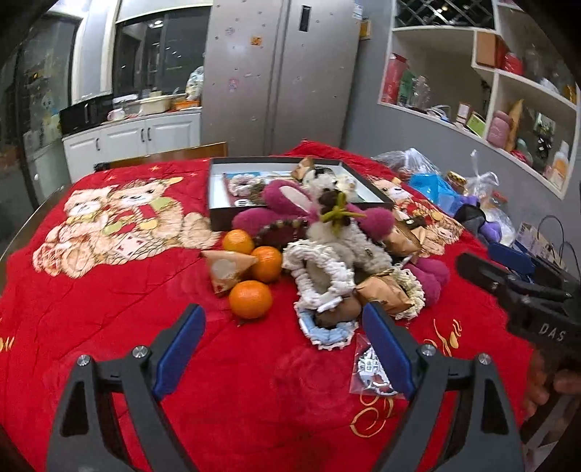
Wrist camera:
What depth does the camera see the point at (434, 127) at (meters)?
0.696 m
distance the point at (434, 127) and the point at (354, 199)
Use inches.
30.2 in
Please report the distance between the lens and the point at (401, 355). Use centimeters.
6.7 cm
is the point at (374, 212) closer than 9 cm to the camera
nope
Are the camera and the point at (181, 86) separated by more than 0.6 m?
yep
